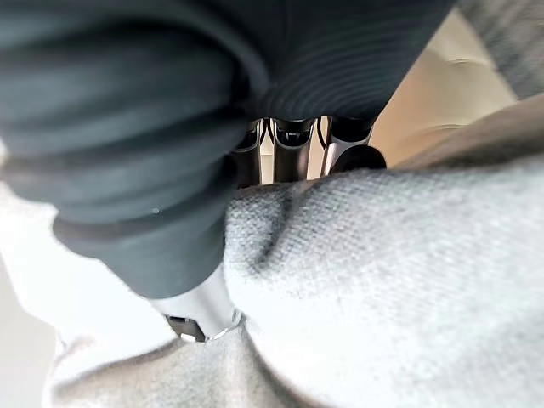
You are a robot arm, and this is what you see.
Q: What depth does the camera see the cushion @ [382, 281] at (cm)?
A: Estimated at 6.0 centimeters.
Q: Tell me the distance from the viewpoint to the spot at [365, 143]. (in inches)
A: About 4.6 inches from the camera.
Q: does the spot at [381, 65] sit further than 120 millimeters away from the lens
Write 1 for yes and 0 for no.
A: 0
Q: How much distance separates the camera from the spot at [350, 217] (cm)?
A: Roughly 6.4 centimeters from the viewpoint.
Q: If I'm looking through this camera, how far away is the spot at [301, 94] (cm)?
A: The depth is 7.2 centimeters.
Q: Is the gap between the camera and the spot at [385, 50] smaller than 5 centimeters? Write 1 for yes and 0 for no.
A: 0
